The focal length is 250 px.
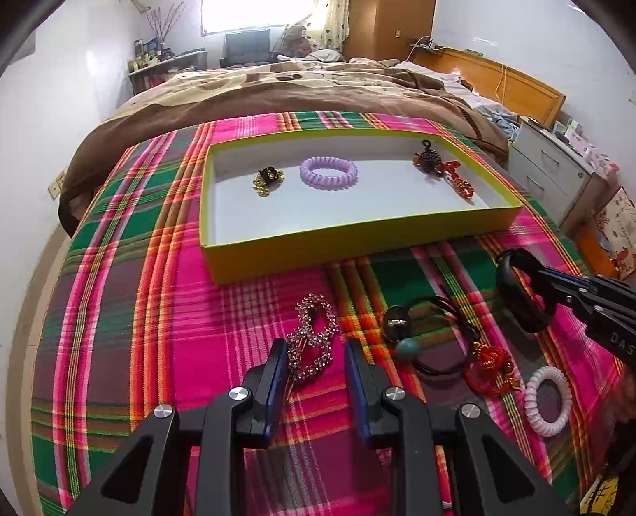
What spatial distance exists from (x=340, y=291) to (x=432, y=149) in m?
0.250

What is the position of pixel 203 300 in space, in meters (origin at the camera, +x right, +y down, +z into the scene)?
(-0.069, 0.025, 0.140)

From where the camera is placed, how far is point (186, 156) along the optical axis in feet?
0.882

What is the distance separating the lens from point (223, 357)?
11.9 centimetres

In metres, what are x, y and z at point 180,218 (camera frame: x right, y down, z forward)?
(-0.114, -0.035, 0.188)

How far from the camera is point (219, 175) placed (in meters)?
0.227

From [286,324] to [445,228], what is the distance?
0.429ft

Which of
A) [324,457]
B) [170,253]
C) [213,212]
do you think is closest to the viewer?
[324,457]

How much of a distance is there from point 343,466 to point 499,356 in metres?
0.098

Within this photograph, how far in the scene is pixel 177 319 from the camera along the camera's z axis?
130mm

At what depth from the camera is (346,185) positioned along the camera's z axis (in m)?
0.222

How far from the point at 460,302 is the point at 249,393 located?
5.60 inches

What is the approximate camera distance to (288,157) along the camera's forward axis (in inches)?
9.68

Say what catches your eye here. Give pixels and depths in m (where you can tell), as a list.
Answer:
- red knot charm [459, 179]: 0.236 m
- pink-white coil tie [547, 399]
- yellow-sided tray [321, 243]: 0.143 m
- black wristband [523, 292]: 0.123 m
- purple coil tie [328, 173]
- rhinestone clip [315, 333]: 0.131 m

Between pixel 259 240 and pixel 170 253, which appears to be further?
pixel 170 253

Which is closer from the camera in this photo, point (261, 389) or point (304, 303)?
point (261, 389)

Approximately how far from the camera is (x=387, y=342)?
129 mm

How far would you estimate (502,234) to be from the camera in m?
0.204
